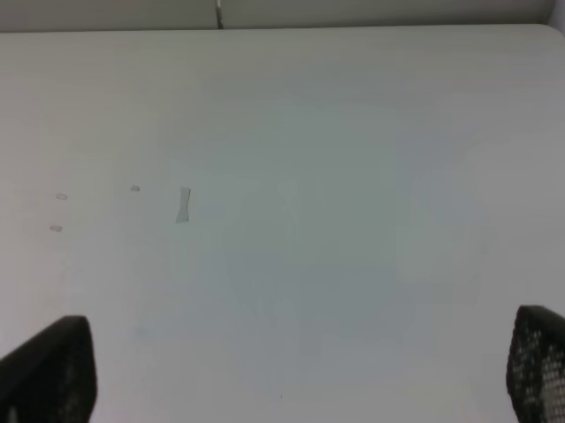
Does the point at column 233, row 275 appear deeper in the image than the point at column 124, row 146? no
How far away from the viewer does the point at column 510, row 305 sit, in centimeters? 42.8 cm
The point at column 11, row 260 or the point at column 278, row 33: which one is farther away from the camera? the point at column 278, row 33
The point at column 278, row 33 is how far from the point at column 510, row 305, in centimeters? 46.0 cm
For this image, determine the depth of the point at column 178, row 242. I need it in centimeters. 47.5 cm
Give the depth of the point at column 496, row 26 relative to the camera. I need it in centimeters. 71.4 cm
